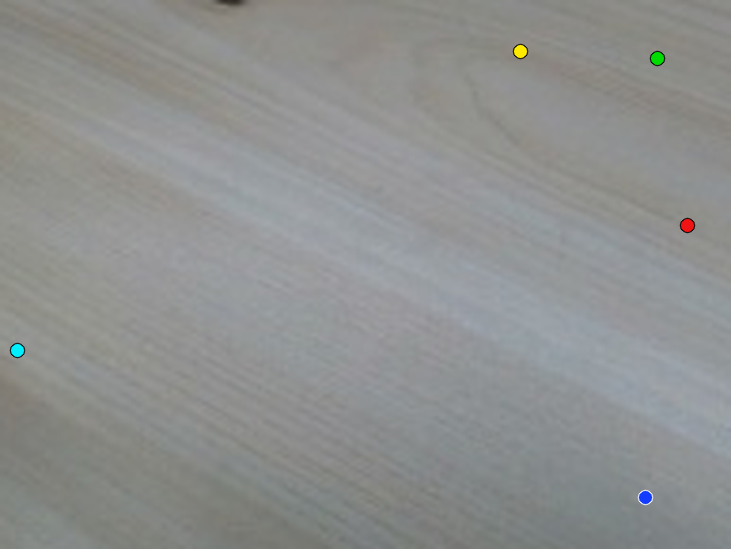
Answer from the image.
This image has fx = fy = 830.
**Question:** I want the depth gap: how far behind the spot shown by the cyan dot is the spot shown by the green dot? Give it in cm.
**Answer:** about 5.0 centimetres

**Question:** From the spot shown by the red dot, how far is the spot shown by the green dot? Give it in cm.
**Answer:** about 5.1 centimetres

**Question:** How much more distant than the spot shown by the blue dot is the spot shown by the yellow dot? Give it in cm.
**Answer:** about 5.6 centimetres

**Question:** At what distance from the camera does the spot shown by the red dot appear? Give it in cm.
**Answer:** about 18.9 centimetres

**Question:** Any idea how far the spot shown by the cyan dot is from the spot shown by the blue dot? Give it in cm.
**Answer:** about 12.5 centimetres

